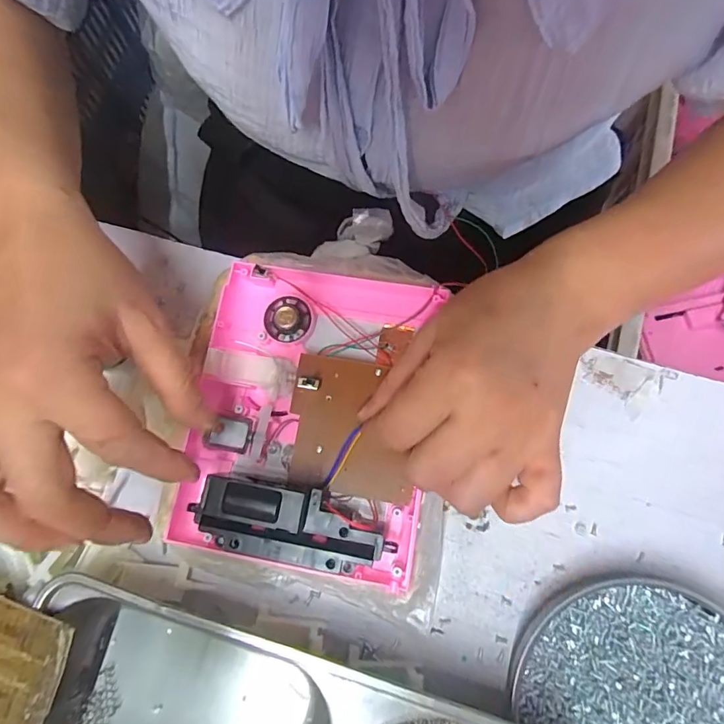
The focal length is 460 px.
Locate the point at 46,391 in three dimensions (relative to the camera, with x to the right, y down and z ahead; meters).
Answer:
(-0.115, 0.010, 0.168)

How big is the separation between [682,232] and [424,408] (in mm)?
160

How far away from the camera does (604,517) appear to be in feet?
0.92

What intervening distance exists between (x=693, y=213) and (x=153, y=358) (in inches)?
10.55

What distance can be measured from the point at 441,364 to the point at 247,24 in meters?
0.19

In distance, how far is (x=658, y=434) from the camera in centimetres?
28.7

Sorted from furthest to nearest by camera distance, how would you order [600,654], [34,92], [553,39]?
[600,654] > [34,92] > [553,39]

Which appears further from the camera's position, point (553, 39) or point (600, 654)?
point (600, 654)

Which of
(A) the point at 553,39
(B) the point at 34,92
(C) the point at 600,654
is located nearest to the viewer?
(A) the point at 553,39

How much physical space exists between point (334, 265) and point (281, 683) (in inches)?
9.52

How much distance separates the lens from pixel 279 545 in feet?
0.81

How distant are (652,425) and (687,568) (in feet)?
0.27

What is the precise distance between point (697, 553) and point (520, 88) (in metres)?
0.27

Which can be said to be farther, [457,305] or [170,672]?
[170,672]

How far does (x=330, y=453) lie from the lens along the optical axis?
0.26 metres

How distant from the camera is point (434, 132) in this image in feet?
0.79

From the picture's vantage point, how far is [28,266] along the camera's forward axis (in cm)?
18.5

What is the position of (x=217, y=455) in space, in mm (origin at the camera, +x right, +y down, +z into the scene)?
(-83, 54, 267)

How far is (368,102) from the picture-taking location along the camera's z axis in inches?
9.12

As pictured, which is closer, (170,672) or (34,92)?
(34,92)

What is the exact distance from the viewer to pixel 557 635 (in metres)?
0.26

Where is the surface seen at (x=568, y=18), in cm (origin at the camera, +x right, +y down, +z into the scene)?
(8.4, -13.9, 18.6)

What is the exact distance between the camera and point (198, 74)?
0.26m
